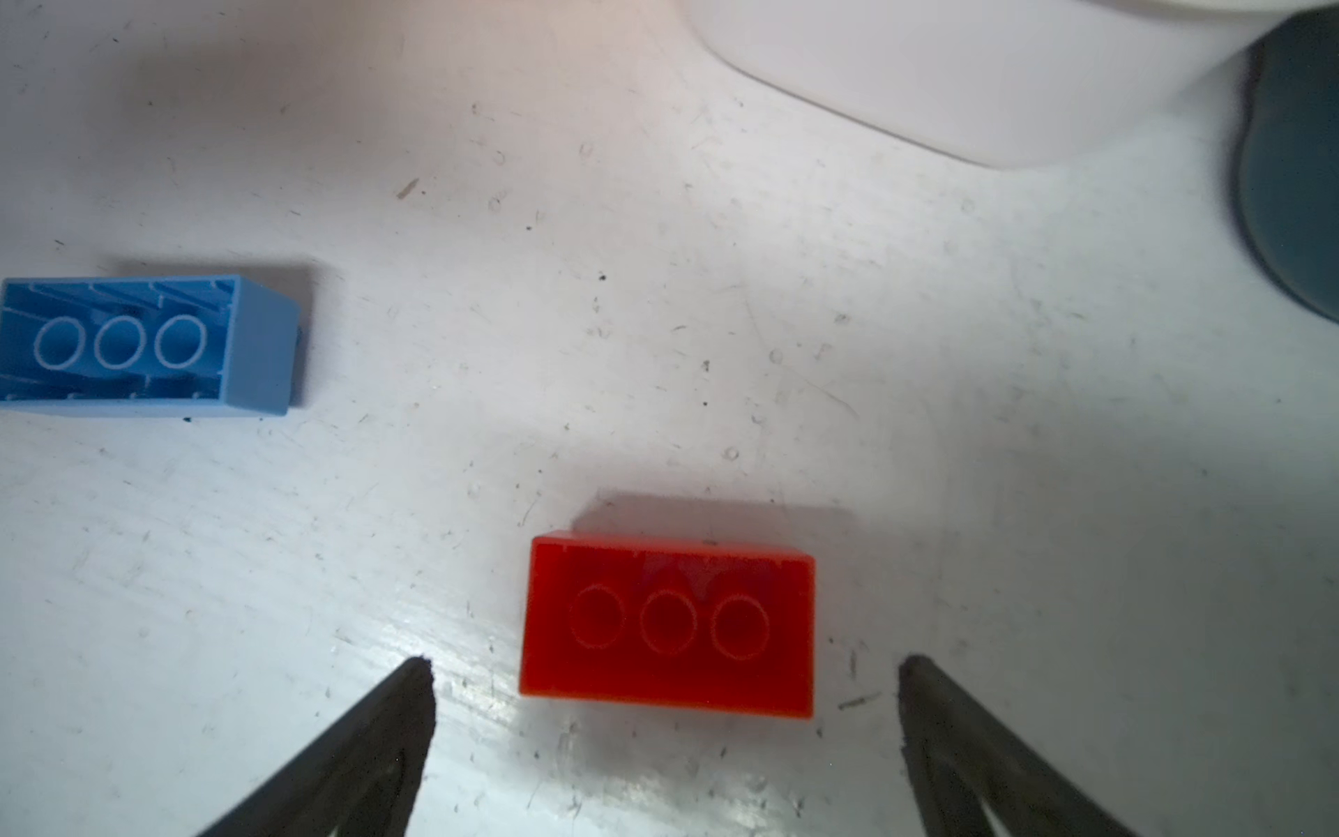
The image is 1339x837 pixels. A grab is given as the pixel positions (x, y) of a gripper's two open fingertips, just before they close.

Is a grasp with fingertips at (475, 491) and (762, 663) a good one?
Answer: No

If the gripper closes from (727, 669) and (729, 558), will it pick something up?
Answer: No

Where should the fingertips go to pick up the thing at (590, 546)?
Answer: [[665, 728], [679, 490]]

